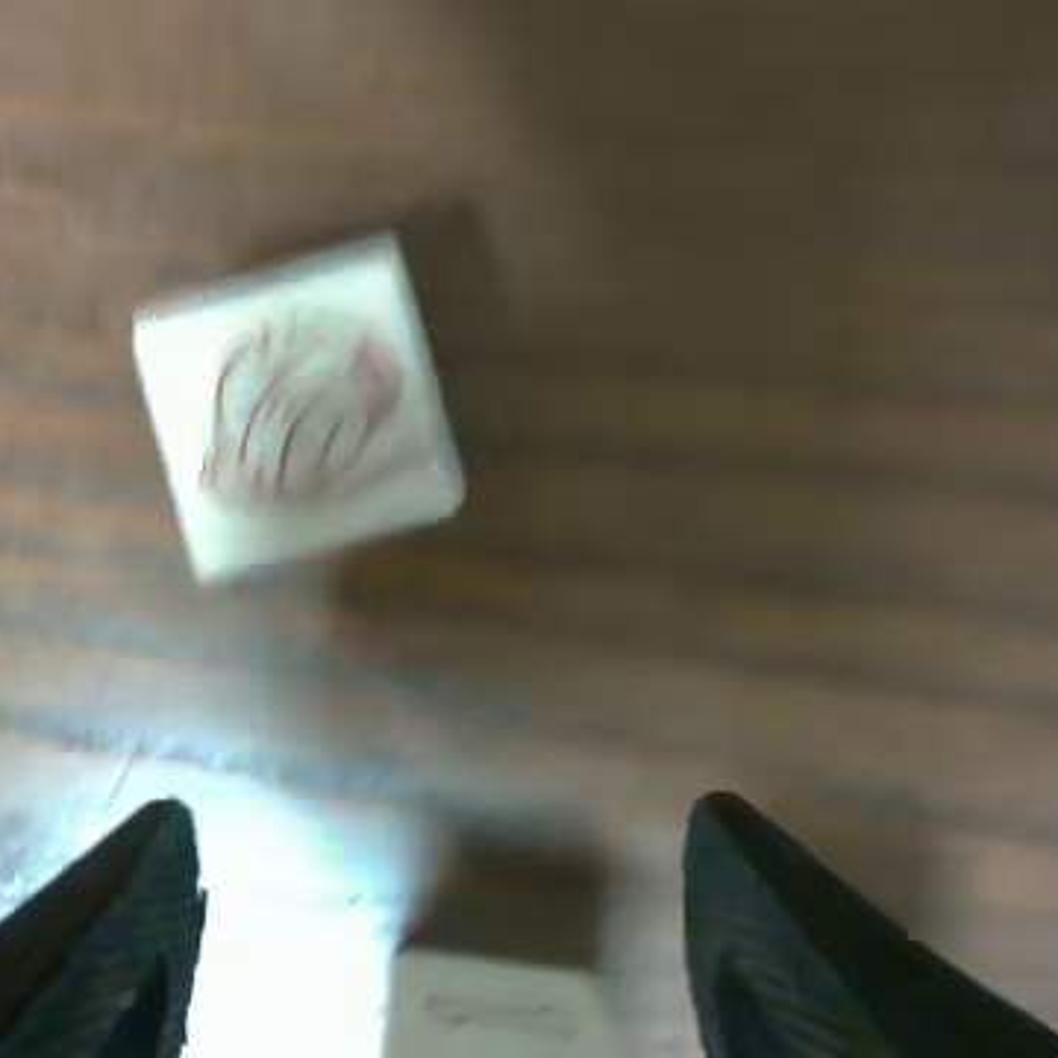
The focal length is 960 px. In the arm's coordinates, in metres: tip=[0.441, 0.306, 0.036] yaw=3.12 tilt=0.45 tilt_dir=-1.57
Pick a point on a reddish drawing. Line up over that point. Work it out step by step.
Reddish drawing: at (298, 409)
Spot straight below the gripper: (431, 776)
Gap right in the image: about -0.014 m
Gap up in the image: about 0.048 m
Image right, in the arm's axes = (cos(yaw), sin(yaw)) = (cos(3.12), sin(3.12)) = (-1.000, 0.022)
Image up, in the arm's axes = (-sin(yaw), cos(yaw)) = (-0.022, -1.000)
Move = gap right * image right + gap up * image up = -0.014 * (-1.000, 0.022) + 0.048 * (-0.022, -1.000) = (0.013, -0.048) m
Target = tip + move = (0.441, 0.306) + (0.013, -0.048) = (0.454, 0.258) m
Distance to move = sqrt(0.013^2 + (-0.048)^2) = 0.050 m
Lined up before the move (within 0.02 m)? 0.050 >= 0.02, so no
